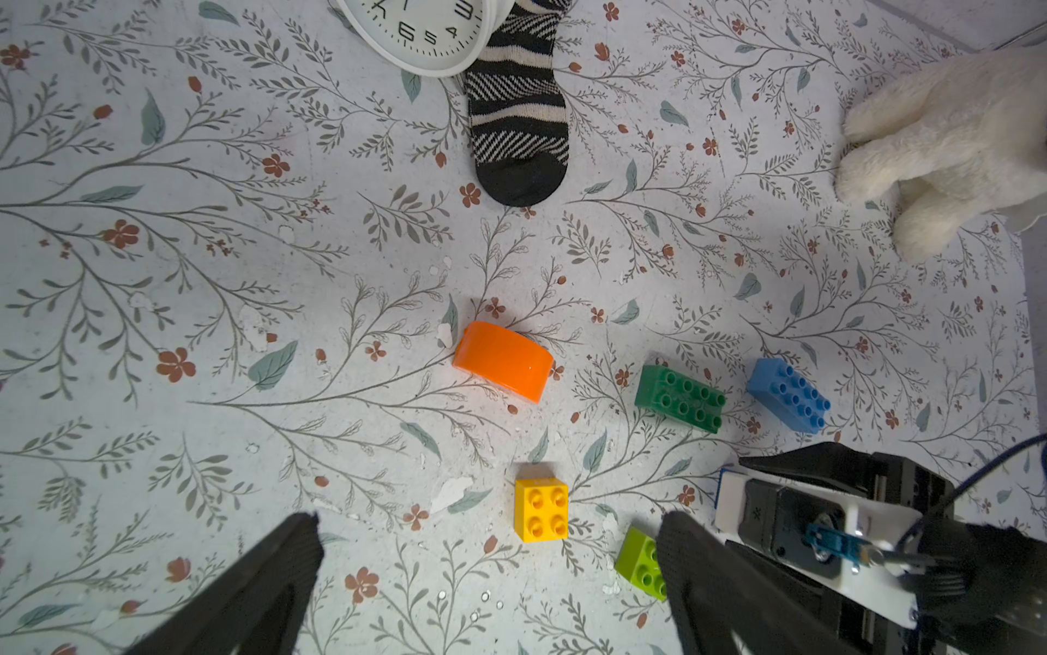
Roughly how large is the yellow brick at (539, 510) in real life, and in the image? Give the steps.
Physical span ≈ 3.5 cm
Edges: (515, 510), (567, 510)
Apparent span = 567 - 515 = 52 px
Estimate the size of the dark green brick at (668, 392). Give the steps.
Physical span ≈ 6.8 cm
Edges: (639, 382), (721, 412)
Apparent span = √((721 - 639)² + (412 - 382)²) = 87 px
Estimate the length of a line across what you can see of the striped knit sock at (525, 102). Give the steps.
Physical span ≈ 7.4 cm
Edges: (468, 102), (565, 103)
Apparent span = √((565 - 468)² + (103 - 102)²) = 97 px
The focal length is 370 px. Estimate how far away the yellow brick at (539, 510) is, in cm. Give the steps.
Depth = focal length · physical span / apparent span = 370 · 3.5 / 52 = 24.9 cm
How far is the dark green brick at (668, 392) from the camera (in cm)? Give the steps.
Depth = focal length · physical span / apparent span = 370 · 6.8 / 87 = 28.9 cm
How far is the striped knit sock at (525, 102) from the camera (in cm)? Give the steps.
Depth = focal length · physical span / apparent span = 370 · 7.4 / 97 = 28.2 cm
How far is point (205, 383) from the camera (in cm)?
21.3
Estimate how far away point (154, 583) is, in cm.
19.7
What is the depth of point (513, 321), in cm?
26.8
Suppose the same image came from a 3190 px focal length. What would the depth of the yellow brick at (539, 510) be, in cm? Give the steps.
Depth = focal length · physical span / apparent span = 3190 · 3.5 / 52 = 214.7 cm
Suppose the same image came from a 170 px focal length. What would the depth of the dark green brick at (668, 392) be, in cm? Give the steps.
Depth = focal length · physical span / apparent span = 170 · 6.8 / 87 = 13.3 cm
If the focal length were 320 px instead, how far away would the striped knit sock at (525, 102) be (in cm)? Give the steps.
Depth = focal length · physical span / apparent span = 320 · 7.4 / 97 = 24.4 cm
